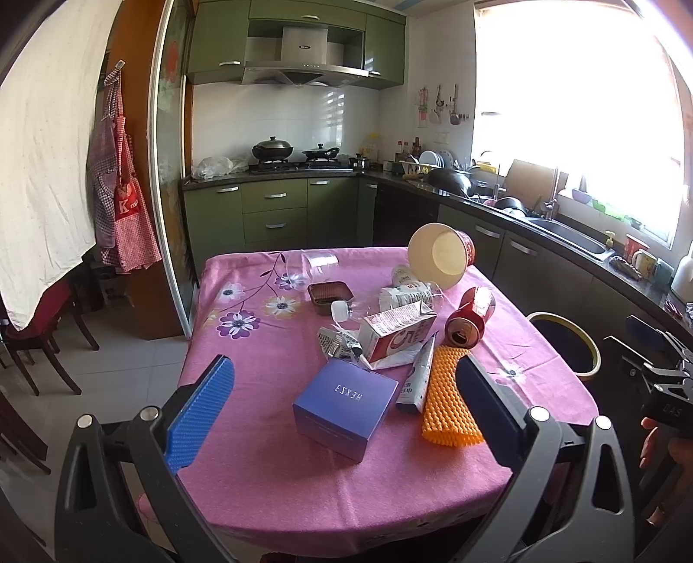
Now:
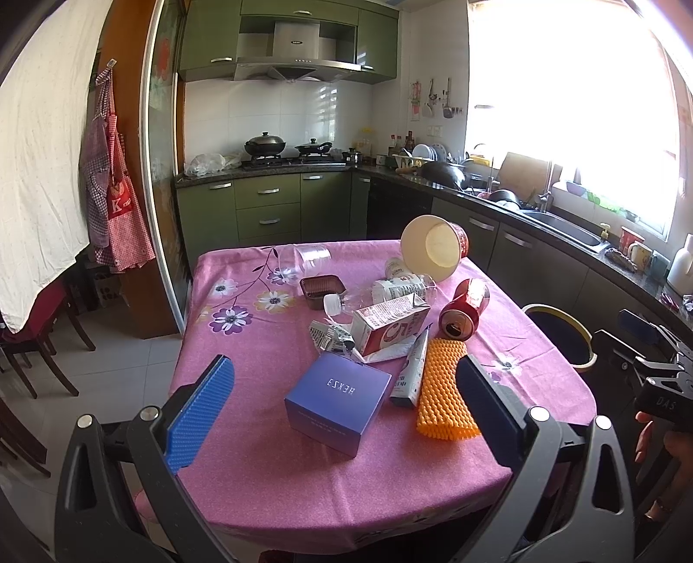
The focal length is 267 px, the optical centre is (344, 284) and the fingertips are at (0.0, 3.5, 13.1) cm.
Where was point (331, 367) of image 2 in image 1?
[338, 373]
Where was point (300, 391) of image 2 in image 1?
[308, 396]
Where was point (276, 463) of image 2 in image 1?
[283, 467]
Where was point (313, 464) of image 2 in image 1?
[320, 469]
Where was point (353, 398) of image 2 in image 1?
[360, 404]
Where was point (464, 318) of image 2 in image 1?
[469, 326]
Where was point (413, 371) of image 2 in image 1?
[419, 378]
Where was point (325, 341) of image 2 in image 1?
[333, 347]
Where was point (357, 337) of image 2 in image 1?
[364, 344]
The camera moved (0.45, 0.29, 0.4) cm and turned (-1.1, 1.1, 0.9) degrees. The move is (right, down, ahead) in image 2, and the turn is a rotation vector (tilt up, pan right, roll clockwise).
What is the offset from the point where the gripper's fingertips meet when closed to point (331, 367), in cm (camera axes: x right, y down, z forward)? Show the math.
In image 1: (338, 373)
Lens distortion: small
Without the rotation = (338, 373) rotated by (1.1, -1.1, -0.9) degrees = (334, 368)
Disparity in x = 334 - 331 = 3 px, too small to triangulate
Depth by eye: about 25.4 cm
Right of the camera: about -1.3 cm
Down from the camera: about 8.2 cm
From the fingertips = (right, down, depth) - fingertips = (-1.3, 8.2, 25.4) - (0.0, 3.5, 13.1) = (-1.3, 4.7, 12.3) cm
Between the fingers? no
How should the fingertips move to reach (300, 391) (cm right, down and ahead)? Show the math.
In image 1: (308, 396)
Lens distortion: small
Without the rotation = (308, 396) rotated by (1.1, -1.1, -0.9) degrees = (305, 391)
Disparity in x = 305 - 300 = 5 px, too small to triangulate
Depth by eye: about 22.6 cm
Right of the camera: about -4.0 cm
Down from the camera: about 9.7 cm
From the fingertips = (right, down, depth) - fingertips = (-4.0, 9.7, 22.6) - (0.0, 3.5, 13.1) = (-4.0, 6.2, 9.5) cm
Between the fingers? no
